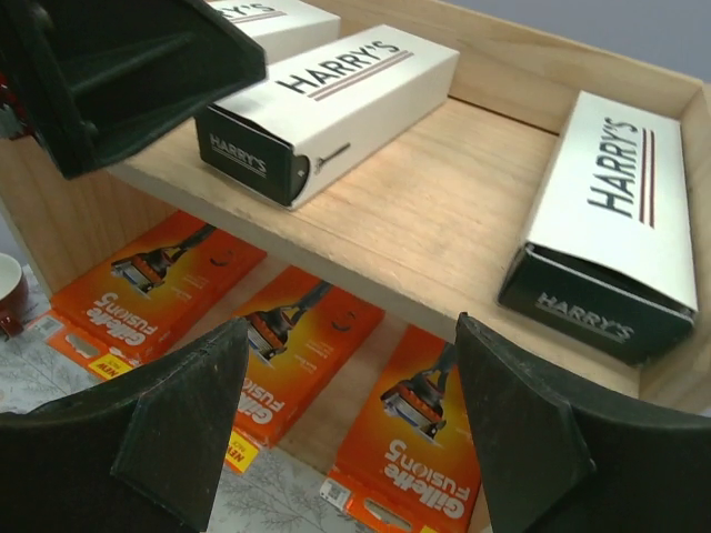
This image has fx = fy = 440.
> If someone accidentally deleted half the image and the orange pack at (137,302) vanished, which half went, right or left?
Left
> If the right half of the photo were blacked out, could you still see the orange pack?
Yes
